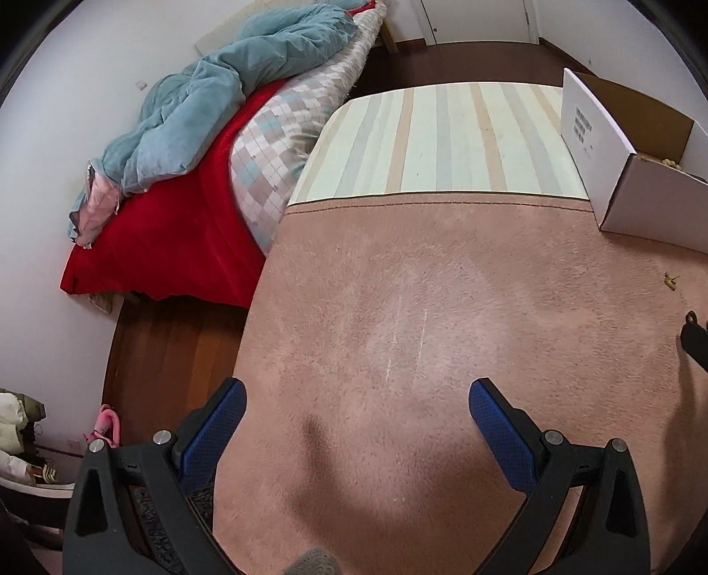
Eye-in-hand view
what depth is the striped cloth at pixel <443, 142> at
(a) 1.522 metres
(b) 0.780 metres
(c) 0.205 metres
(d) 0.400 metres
(c)
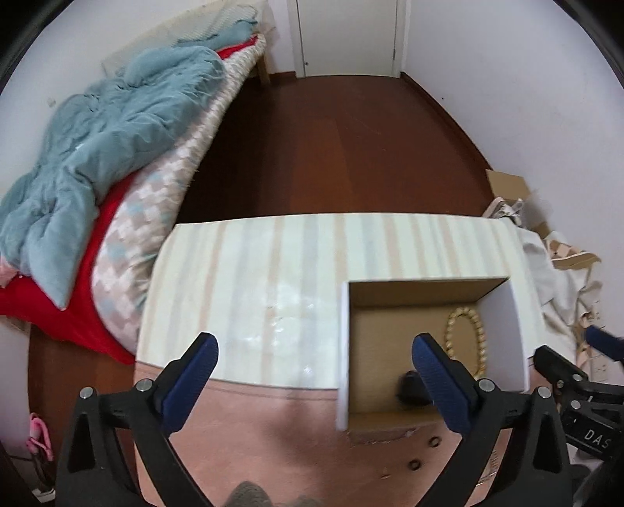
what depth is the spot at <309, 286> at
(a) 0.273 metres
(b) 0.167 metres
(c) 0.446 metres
(a)
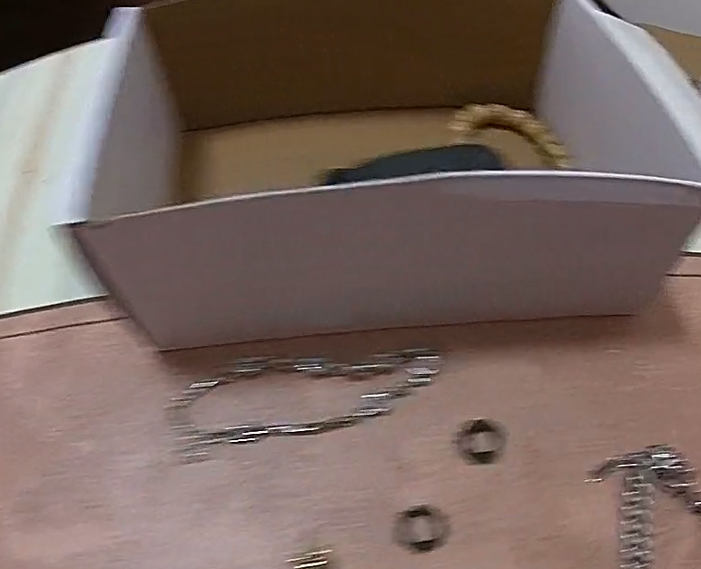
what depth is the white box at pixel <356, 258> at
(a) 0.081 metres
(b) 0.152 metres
(b)
